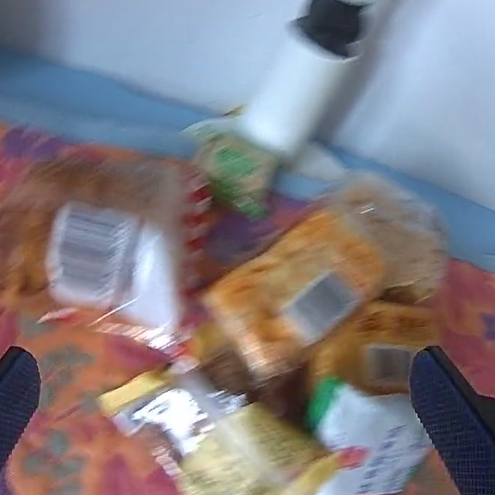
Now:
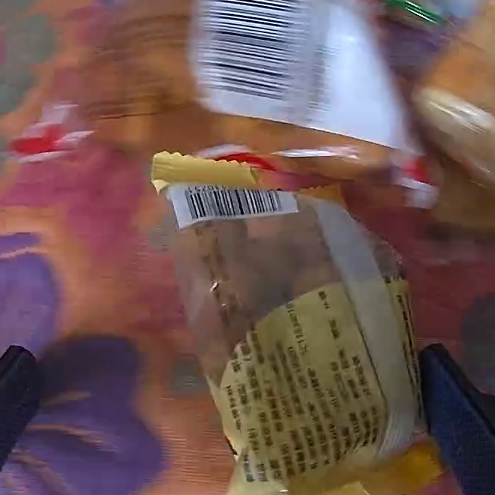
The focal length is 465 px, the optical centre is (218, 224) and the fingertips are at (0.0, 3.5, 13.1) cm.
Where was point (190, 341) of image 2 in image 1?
[39, 441]
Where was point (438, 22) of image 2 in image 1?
[259, 215]
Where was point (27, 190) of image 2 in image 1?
out of view
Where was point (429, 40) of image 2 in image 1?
[244, 231]
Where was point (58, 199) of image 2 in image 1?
out of view
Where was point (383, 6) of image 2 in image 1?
[209, 202]
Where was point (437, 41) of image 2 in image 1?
[249, 236]
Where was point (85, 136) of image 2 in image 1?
out of view
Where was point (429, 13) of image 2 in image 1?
[253, 205]
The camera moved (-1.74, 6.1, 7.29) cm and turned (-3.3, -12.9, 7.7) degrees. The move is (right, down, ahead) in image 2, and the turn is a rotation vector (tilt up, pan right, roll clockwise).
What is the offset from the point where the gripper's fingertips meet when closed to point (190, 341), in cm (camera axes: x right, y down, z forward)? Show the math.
In image 1: (39, 441)
Lens distortion: too large to triangulate
Estimated depth ≈ 12.2 cm
Right of the camera = (x − centre x) × depth ÷ focal length = (190 − 218) × 12.2 ÷ 465 = -0.7 cm
Down from the camera = (y − centre y) × depth ÷ focal length = (341 − 224) × 12.2 ÷ 465 = 3.1 cm
From the fingertips = (right, down, depth) − fingertips = (-0.7, 3.1, 12.2) − (0.0, 3.5, 13.1) = (-0.7, -0.4, -0.9) cm
Between the fingers? yes
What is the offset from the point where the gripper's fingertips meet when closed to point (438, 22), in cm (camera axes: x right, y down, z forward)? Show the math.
In image 1: (259, 215)
Lens distortion: too large to triangulate
Estimated depth ≈ 17.6 cm
Right of the camera ≈ 9.8 cm
Down from the camera ≈ -9.0 cm
From the fingertips = (right, down, depth) − fingertips = (9.8, -9.0, 17.6) − (0.0, 3.5, 13.1) = (9.8, -12.5, 4.5) cm
Between the fingers? no
